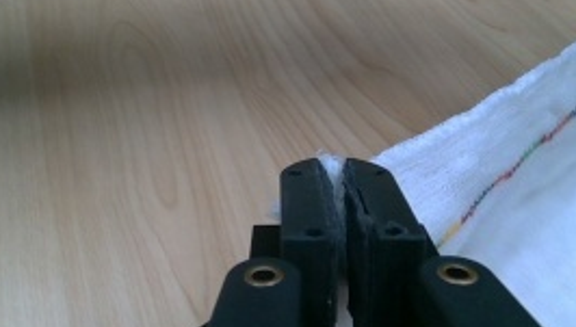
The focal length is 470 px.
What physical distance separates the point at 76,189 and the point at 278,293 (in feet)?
0.496

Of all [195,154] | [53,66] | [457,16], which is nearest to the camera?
[195,154]

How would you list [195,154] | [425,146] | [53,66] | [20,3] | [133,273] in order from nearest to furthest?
[425,146] → [133,273] → [195,154] → [53,66] → [20,3]

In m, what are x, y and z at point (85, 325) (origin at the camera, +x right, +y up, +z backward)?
(-0.068, -0.055, -0.158)

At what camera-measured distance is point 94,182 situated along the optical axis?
0.193 metres

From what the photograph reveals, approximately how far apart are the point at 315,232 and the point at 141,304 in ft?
0.361

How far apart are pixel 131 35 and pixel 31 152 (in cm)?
8.7

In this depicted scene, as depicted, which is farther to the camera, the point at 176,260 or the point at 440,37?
the point at 440,37

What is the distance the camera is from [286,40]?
264mm

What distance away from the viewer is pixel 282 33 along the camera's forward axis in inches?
10.54

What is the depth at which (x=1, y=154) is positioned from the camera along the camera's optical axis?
0.196 m

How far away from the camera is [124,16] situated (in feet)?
0.860

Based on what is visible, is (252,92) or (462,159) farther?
(252,92)

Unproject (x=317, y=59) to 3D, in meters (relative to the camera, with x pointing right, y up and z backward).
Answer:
(0.016, 0.057, -0.257)

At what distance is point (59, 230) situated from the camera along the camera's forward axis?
178mm

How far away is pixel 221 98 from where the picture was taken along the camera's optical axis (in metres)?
0.230

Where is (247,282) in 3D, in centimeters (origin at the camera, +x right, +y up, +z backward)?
(-0.6, -1.7, -6.6)

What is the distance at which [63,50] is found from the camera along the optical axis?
239 millimetres

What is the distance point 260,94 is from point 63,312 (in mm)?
130

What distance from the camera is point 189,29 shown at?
0.854ft

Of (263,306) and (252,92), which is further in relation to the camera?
(252,92)

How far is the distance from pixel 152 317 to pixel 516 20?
0.927ft
